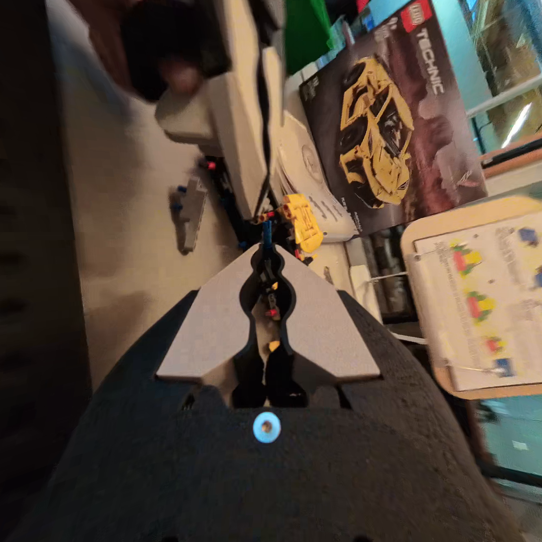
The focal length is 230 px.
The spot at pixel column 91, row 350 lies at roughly 0.127m from the camera.
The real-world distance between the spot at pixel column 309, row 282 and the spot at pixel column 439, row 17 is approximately 5.337m.
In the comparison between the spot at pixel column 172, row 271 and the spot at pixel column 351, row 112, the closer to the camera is the spot at pixel column 172, row 271.
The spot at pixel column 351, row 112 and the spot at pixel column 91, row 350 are 0.593m apart.
